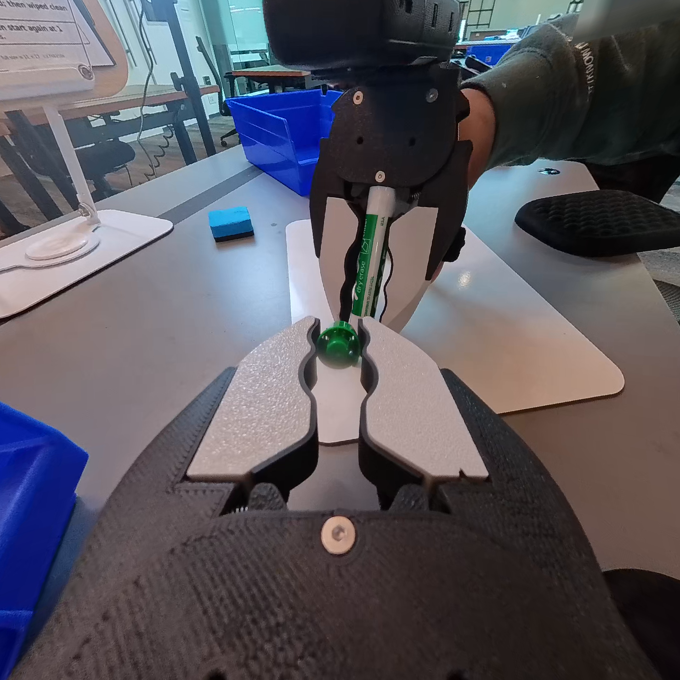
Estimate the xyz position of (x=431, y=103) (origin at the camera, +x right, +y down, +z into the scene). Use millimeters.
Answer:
(47, -120, 145)

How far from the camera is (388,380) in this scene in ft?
0.295

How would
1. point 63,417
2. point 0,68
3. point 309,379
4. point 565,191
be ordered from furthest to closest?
point 565,191
point 0,68
point 63,417
point 309,379

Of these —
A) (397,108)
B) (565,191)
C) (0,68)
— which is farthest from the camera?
(565,191)

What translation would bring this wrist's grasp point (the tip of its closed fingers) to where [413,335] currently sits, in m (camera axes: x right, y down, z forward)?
(0.061, 0.005, 0.092)

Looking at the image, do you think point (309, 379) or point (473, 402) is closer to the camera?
point (473, 402)

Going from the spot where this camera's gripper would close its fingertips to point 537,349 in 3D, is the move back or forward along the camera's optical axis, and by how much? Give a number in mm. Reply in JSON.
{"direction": "forward", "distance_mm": 77}

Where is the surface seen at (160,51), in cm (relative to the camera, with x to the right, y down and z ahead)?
(-259.9, -418.4, 413.3)

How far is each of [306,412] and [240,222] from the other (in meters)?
0.347

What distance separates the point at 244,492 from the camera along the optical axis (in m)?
0.063

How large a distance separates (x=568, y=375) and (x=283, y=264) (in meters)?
0.279

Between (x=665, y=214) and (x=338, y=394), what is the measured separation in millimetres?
448

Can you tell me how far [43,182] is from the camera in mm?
2362

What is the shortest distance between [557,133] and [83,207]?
53.0cm

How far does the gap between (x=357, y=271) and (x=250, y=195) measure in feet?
1.253

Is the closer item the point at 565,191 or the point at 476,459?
the point at 476,459

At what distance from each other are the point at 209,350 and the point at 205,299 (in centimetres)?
7.2

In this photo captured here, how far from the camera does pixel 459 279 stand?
11.35 inches

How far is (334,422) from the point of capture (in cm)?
18.3

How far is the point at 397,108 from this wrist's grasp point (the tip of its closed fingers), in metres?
0.118

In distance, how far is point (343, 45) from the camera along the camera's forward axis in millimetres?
87

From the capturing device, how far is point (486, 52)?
2.211 meters

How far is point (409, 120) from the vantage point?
0.150m

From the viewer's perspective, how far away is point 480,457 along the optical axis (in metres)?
0.068

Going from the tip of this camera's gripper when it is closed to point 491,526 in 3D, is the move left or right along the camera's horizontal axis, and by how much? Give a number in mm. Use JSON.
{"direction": "right", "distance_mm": 30}

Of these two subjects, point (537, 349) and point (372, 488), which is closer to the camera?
point (372, 488)

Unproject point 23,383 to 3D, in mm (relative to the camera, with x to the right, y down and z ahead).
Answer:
(-239, 33, 215)
